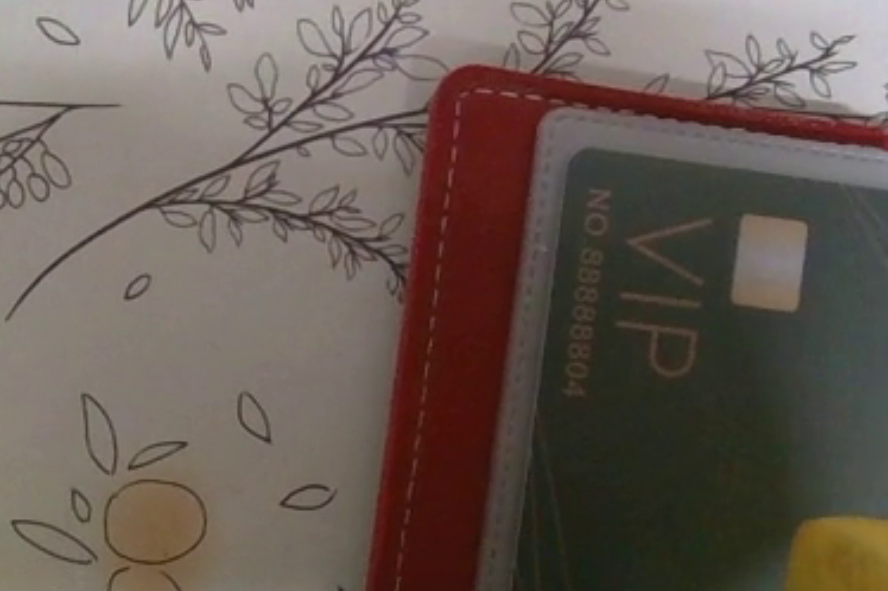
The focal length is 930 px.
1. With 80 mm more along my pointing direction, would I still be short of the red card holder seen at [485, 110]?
no
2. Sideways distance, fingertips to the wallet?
37 mm to the right
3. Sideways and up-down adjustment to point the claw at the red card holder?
11 mm to the right; 34 mm up
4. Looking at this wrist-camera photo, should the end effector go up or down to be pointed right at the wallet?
up
